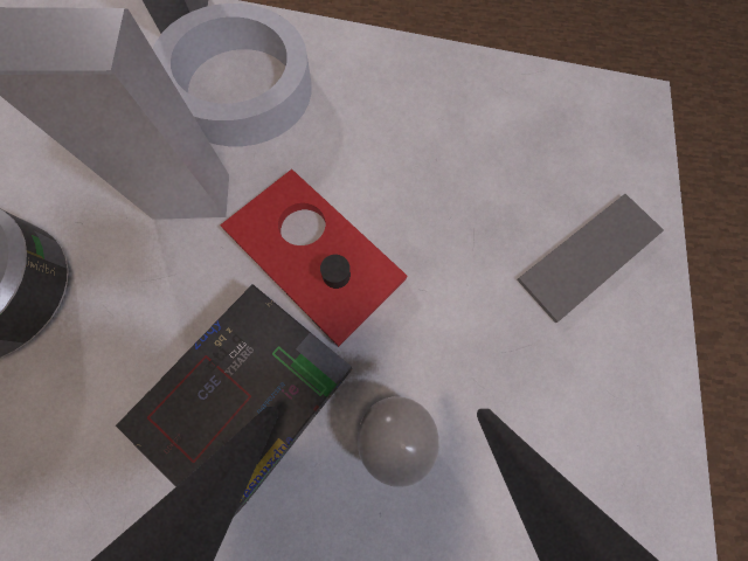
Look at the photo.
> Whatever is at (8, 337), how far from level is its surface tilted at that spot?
90°
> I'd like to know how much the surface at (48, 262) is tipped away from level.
90°
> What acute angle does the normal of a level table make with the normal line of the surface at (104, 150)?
90°
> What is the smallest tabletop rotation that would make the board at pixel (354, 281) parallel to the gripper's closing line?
44°
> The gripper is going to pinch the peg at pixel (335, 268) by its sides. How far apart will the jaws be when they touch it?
0.7 inches
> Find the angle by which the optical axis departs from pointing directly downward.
17°
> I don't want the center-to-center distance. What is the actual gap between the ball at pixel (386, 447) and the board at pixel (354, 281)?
1.5 inches
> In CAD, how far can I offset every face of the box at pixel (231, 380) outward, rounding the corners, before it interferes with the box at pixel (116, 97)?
2.5 inches
